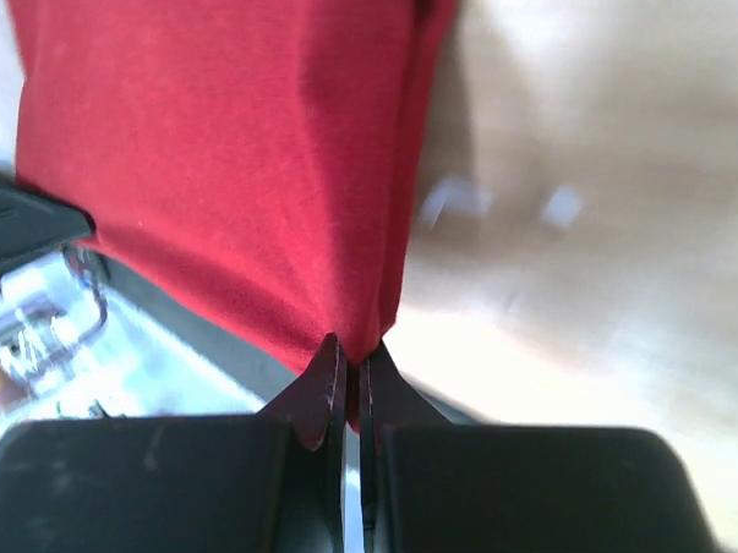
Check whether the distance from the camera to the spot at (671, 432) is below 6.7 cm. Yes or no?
No.
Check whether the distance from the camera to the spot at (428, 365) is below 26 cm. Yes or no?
Yes.
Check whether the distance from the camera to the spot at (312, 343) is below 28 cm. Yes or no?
Yes.
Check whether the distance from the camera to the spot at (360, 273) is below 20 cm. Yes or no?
Yes.
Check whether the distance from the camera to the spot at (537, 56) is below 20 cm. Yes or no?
Yes.
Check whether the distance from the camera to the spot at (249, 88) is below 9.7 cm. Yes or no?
No.
